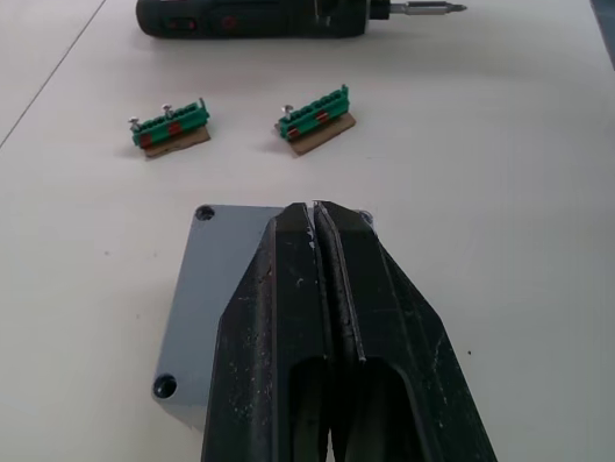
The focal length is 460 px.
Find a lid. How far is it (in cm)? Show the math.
Location: (205, 292)
Edge pixels: (167, 405), (240, 206)
Apparent span = √((240 - 167)² + (405 - 206)²) = 212 px
True span ≈ 7.4 cm
Distance = focal length · true span / apparent span = 460 · 7.4 / 212 = 16.1 cm
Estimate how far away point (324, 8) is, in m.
0.28
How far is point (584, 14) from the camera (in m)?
0.33
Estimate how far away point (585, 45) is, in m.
0.31
